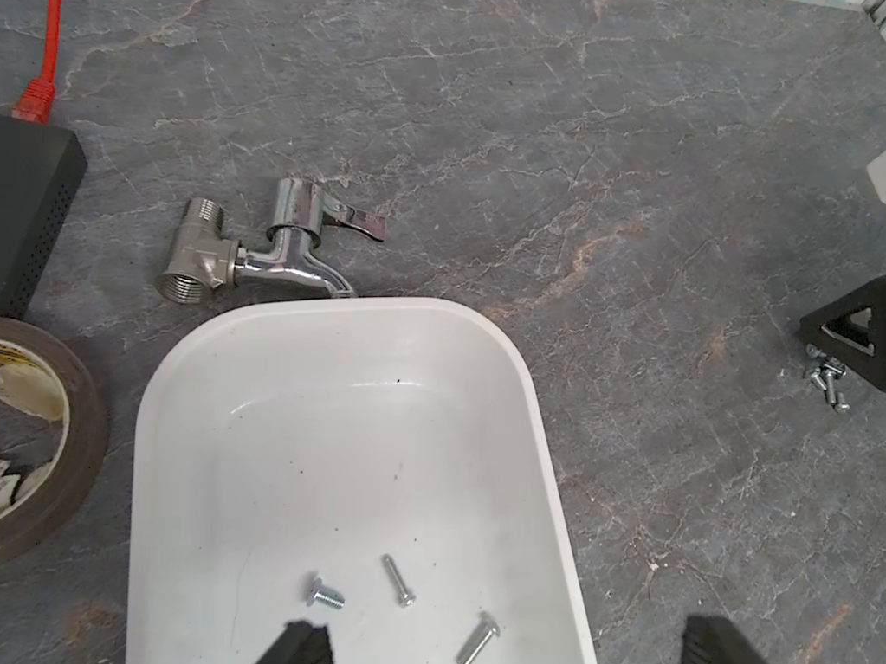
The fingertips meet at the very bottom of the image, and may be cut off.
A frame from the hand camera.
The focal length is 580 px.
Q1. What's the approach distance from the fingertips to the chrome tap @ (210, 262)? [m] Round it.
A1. 0.22 meters

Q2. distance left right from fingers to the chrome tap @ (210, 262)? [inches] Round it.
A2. left 6 inches

